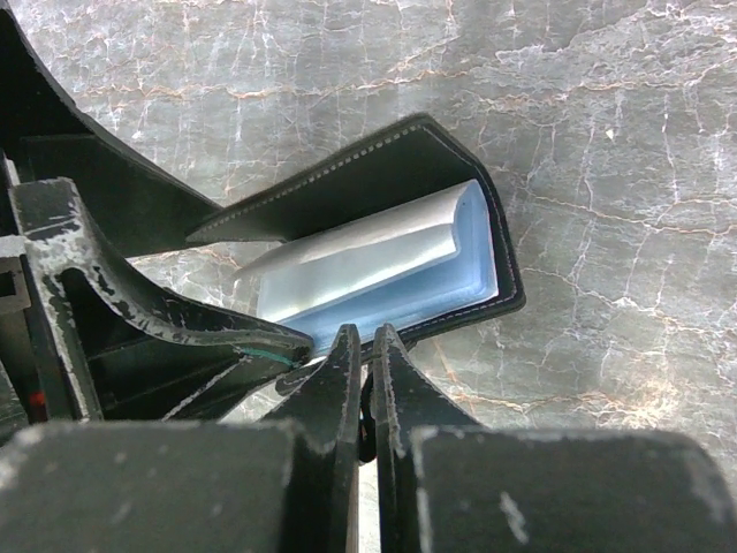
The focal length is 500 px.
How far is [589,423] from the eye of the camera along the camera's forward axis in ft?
0.64

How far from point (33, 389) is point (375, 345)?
0.10m

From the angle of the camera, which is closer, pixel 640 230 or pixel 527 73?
pixel 640 230

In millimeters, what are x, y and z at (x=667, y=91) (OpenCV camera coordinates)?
(116, -72, 191)

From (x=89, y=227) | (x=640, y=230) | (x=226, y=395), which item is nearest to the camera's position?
(x=89, y=227)

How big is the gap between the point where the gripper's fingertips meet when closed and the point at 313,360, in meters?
0.05

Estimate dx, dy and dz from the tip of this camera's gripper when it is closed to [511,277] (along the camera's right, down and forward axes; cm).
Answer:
(4.8, -1.7, 1.8)

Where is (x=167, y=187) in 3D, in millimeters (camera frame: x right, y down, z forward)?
(-81, -36, 201)

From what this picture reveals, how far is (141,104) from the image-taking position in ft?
1.02

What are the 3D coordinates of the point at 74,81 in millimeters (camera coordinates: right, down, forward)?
(-201, -133, 341)

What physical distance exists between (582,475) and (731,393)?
0.19m

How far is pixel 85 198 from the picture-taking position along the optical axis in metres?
0.19

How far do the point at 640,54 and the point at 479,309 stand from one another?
0.13 m

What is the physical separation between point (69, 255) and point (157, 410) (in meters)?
0.08

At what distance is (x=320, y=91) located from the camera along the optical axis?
25.7cm

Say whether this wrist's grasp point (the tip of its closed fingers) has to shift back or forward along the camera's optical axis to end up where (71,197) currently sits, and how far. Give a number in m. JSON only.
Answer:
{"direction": "back", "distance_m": 0.057}

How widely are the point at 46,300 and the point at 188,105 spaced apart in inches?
9.42

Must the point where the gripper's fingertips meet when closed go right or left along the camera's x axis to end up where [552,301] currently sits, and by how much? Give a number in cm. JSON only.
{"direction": "right", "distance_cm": 7.5}

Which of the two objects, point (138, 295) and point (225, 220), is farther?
point (225, 220)

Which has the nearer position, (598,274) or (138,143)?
(598,274)

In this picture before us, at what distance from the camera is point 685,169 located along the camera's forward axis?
187mm

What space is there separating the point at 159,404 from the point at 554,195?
0.17m

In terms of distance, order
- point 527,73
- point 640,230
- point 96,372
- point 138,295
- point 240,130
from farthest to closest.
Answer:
point 240,130 > point 527,73 > point 640,230 > point 96,372 > point 138,295

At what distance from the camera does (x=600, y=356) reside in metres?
0.19

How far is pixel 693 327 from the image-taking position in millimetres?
182

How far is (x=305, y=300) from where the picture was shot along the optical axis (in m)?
0.19

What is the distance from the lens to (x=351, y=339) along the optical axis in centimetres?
12.9
